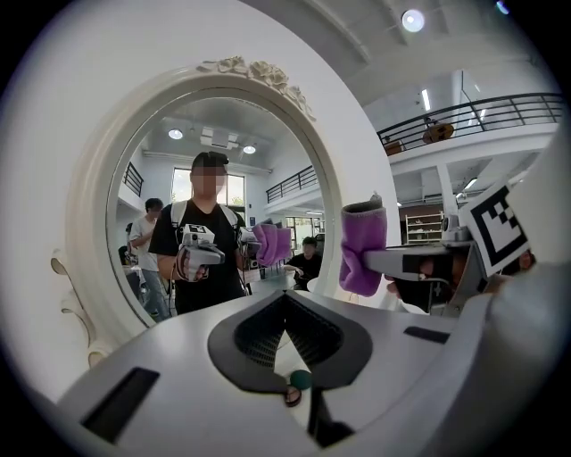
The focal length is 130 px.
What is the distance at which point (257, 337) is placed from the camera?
70 mm

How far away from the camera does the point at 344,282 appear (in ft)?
0.511

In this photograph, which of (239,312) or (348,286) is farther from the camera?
(348,286)

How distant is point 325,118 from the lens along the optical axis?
13.43 inches

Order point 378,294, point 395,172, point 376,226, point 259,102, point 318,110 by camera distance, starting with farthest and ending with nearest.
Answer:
point 395,172 > point 378,294 > point 318,110 > point 259,102 > point 376,226

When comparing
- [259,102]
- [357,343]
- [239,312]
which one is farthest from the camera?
[259,102]

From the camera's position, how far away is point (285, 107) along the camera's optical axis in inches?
10.88

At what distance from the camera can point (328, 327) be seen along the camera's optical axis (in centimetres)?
6.0

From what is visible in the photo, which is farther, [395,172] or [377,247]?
[395,172]

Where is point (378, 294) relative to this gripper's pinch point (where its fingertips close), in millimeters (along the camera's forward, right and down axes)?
(485, 502, 320)

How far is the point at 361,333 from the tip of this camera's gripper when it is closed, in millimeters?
68

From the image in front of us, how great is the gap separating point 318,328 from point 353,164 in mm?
512

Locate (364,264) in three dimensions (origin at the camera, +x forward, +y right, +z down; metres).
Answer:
(0.153, 0.102, 0.049)

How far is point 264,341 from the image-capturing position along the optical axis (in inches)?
2.99

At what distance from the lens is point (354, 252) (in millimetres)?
160

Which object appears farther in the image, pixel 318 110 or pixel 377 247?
pixel 318 110

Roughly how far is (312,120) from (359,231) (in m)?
0.321

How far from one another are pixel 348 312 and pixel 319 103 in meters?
0.529

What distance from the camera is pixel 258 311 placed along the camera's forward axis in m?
0.074

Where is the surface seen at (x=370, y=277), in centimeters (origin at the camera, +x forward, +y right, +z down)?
(15.2, 11.2, 6.7)

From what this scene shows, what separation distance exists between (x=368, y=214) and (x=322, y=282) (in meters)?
0.246

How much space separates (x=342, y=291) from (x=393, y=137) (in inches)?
176.16

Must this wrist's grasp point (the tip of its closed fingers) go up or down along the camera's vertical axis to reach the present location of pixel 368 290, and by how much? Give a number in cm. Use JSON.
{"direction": "down", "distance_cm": 3.3}

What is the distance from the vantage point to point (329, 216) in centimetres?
36.4

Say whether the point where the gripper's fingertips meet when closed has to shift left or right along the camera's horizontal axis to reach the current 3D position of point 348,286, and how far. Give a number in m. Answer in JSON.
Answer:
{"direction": "right", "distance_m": 0.073}

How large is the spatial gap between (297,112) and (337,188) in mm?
225

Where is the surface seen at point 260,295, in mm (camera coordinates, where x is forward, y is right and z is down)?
(96, -18, 54)
